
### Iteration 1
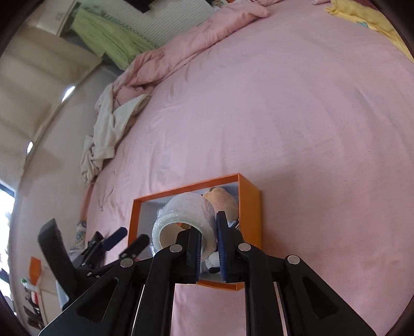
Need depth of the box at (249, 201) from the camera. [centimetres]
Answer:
19 cm.
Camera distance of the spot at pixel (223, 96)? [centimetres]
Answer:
38 cm.

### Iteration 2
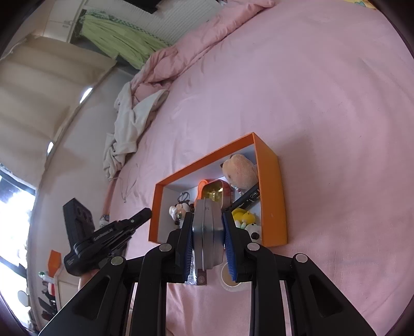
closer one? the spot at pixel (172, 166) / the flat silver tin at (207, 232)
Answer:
The flat silver tin at (207, 232).
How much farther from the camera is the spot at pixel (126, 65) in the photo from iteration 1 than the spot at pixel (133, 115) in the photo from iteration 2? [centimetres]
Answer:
16 cm.

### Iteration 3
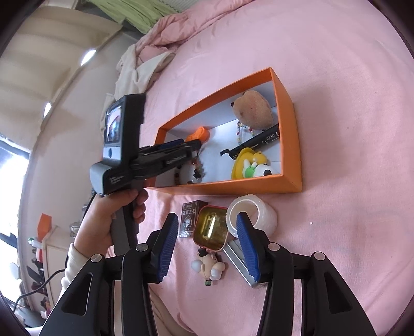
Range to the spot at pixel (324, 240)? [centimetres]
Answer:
12 cm.
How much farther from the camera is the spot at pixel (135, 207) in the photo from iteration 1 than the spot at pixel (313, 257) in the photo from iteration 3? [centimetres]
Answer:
26 cm.

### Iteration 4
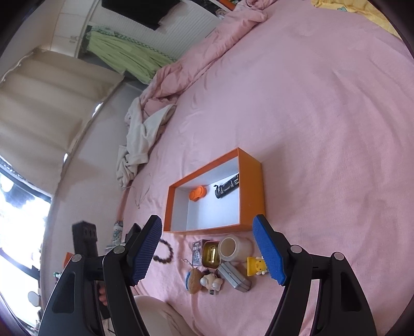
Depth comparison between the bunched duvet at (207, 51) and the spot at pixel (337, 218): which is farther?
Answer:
The bunched duvet at (207, 51).
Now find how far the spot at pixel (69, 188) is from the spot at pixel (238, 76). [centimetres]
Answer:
132 cm.
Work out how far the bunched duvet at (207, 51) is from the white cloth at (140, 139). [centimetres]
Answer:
76 cm.

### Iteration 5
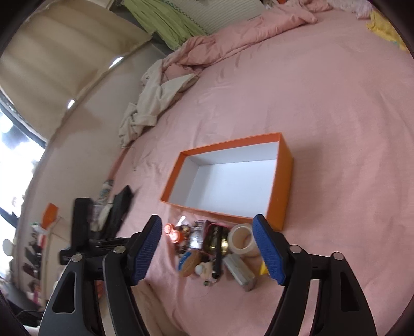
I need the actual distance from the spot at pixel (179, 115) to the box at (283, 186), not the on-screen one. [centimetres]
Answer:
69 cm.
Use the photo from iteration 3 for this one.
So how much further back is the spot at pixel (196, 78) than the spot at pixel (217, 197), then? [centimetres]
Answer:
20 cm.
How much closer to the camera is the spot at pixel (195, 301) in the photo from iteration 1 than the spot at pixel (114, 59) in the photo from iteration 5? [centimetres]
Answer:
77 cm.

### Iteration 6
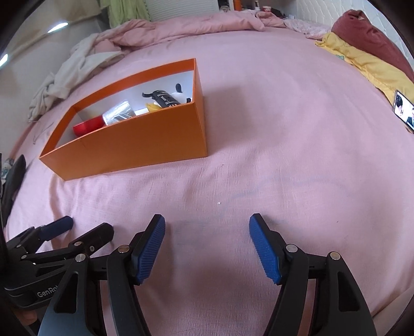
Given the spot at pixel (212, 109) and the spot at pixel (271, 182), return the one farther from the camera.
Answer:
The spot at pixel (212, 109).
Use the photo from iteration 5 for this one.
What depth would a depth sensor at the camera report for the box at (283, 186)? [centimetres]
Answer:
20 cm.
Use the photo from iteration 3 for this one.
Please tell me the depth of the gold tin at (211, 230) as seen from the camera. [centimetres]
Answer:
20 cm.
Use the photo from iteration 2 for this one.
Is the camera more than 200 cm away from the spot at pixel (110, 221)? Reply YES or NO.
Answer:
NO.
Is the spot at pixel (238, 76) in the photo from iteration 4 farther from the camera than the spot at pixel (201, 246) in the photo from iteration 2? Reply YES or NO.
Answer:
YES.
